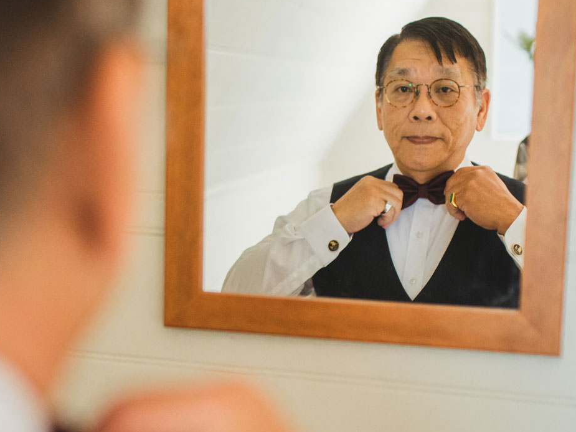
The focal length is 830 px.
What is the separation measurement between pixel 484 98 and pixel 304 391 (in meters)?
0.55

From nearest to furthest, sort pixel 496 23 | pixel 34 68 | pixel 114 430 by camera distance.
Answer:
pixel 34 68 < pixel 114 430 < pixel 496 23

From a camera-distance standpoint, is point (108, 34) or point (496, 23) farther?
point (496, 23)

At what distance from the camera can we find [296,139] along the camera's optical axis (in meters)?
1.36

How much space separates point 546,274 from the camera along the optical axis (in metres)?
1.31

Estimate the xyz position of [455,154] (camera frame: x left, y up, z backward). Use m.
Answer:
(-0.25, 0.09, -1.32)

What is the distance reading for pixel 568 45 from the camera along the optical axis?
1.28 metres

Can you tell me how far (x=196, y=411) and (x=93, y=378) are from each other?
1.14 meters

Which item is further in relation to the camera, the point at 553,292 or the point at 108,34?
the point at 553,292

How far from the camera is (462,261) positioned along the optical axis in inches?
52.9

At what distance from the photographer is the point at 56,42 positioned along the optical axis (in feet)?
1.07

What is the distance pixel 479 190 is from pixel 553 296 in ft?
0.64

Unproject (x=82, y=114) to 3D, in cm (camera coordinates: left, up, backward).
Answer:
(9, 4, -34)

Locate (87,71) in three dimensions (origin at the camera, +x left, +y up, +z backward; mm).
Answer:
(83, 60, -340)

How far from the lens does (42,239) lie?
34 centimetres

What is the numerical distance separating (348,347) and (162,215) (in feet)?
1.27

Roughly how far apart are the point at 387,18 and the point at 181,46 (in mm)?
335

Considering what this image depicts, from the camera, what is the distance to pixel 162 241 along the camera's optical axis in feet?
4.72

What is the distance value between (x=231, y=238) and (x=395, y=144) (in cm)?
31

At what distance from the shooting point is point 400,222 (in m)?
1.35

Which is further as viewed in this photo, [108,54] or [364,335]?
[364,335]

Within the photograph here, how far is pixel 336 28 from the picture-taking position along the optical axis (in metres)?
1.34

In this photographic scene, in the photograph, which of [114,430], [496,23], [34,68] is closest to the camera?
[34,68]
